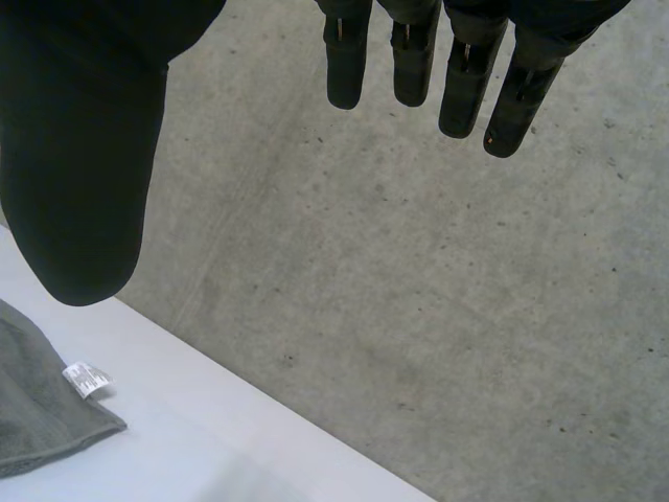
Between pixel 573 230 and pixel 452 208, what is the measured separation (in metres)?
0.186

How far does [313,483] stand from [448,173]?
19.78 inches

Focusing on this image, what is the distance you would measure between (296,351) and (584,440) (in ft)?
1.571

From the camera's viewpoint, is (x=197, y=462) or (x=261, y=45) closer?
(x=197, y=462)

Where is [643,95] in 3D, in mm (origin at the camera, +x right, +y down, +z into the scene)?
(467, -227, 609)

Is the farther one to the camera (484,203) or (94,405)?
(484,203)

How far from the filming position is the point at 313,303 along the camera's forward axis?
2.291 feet

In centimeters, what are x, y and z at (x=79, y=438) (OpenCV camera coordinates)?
(-25.2, 19.2, 41.0)

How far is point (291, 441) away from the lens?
625 mm

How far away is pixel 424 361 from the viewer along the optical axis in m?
0.673

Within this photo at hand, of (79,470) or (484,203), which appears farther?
(484,203)

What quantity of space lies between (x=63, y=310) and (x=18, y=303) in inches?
2.36

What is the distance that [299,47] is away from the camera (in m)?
0.686

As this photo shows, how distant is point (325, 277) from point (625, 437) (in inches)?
20.78

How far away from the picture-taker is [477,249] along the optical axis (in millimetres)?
653

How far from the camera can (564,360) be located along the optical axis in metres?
0.639

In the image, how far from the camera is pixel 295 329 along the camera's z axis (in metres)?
0.705

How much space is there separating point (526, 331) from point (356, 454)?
0.342 m

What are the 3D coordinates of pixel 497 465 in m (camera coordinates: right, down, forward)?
(0.270, 0.354, 0.662)

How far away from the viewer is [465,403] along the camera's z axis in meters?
0.665

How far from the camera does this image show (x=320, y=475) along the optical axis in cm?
59.1
